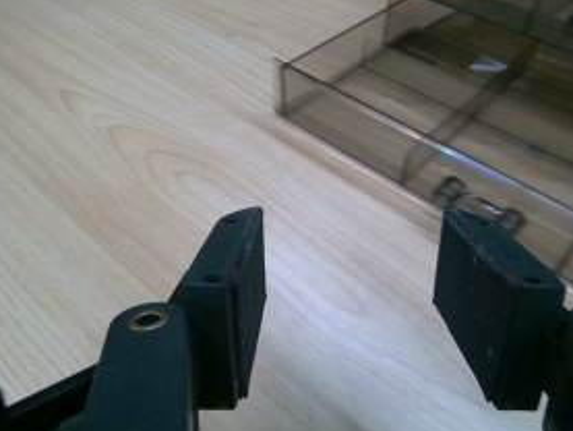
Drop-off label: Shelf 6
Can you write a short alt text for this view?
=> A robot's dark gripper is open above a light wood-grain surface, near a see-through smoky plastic organizer.
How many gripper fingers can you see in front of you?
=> I can see two gripper fingers.
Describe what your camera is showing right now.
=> My two dark gripper fingers are open over a pale wood-grain surface. Toward the upper right is a transparent, smoky-brown plastic container with dividers and a handle on its front. The rest of the surface in view is mostly empty.
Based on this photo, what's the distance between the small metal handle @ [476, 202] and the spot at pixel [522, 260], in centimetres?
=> 9.7 centimeters.
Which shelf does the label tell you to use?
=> Shelf 6
